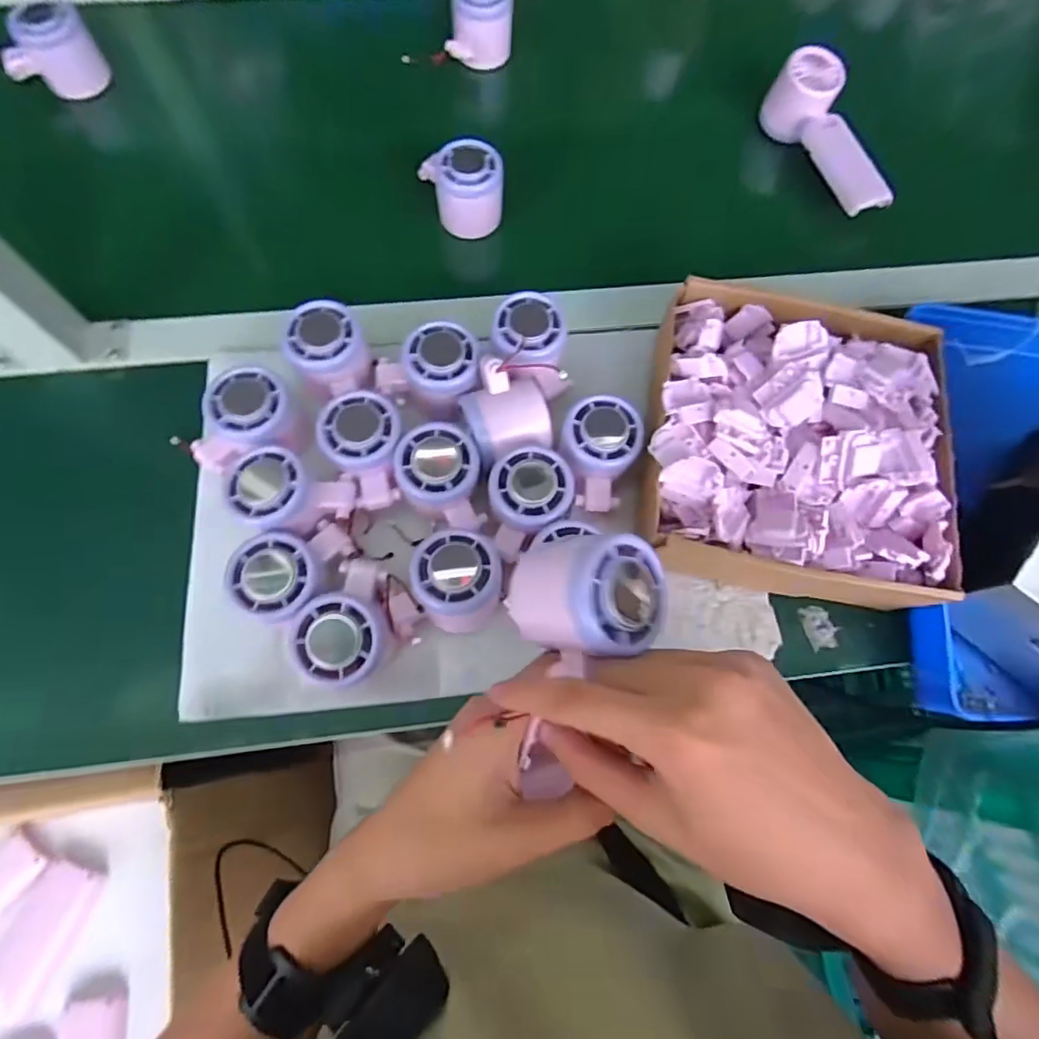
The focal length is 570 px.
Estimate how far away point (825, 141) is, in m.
0.502
